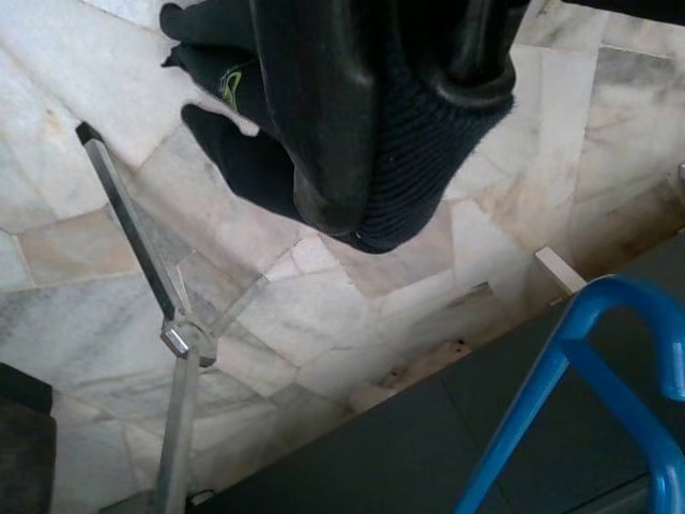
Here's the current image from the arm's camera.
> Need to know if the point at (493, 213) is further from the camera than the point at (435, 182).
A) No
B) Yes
B
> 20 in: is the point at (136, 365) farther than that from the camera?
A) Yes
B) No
A
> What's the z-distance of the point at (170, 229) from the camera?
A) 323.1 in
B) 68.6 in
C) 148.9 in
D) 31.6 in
D
